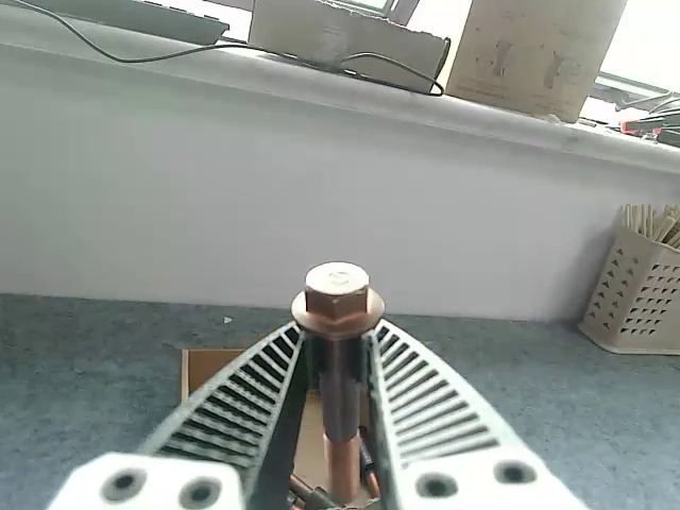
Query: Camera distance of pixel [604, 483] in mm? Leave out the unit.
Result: 418
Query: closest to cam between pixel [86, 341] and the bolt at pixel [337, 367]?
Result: bolt at pixel [337, 367]
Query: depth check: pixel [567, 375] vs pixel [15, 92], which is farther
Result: pixel [567, 375]
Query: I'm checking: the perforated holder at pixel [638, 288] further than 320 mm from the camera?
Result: Yes
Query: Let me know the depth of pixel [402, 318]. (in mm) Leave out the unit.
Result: 616
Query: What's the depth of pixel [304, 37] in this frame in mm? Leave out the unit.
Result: 451
